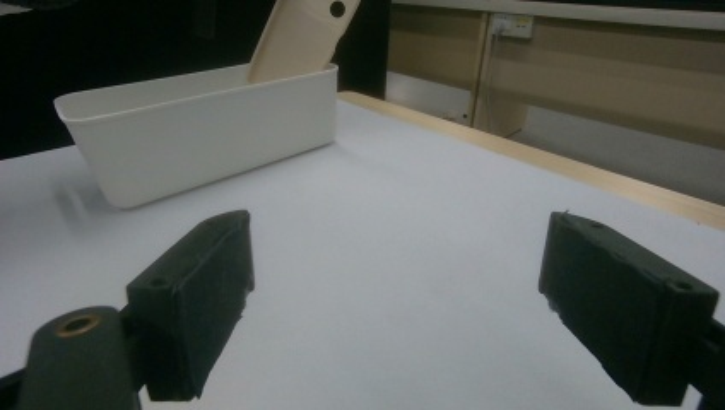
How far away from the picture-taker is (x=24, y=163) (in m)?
0.437

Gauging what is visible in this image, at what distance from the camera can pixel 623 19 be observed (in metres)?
1.309

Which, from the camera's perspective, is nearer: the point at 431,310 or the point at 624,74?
the point at 431,310

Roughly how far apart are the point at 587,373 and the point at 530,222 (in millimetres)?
147

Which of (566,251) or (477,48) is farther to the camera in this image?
(477,48)

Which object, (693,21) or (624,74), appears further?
(624,74)

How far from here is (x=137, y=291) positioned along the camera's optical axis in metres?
0.063

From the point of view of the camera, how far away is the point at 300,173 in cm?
41.4

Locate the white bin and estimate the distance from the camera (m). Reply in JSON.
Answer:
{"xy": [206, 142], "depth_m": 0.366}

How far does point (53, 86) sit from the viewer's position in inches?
26.26

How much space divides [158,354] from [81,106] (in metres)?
0.399

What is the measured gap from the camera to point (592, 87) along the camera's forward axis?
4.833 feet

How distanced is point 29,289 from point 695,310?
1.202 feet

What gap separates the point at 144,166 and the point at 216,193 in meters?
0.069

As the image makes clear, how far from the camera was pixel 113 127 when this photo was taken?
31.3cm

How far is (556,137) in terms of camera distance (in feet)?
7.240

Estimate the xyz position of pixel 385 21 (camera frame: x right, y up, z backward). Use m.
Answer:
(0.083, 0.648, -1.308)

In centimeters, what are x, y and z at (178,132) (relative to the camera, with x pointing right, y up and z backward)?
(-17.2, 6.8, -34.7)

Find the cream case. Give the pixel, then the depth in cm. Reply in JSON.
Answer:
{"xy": [300, 40], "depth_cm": 42.9}
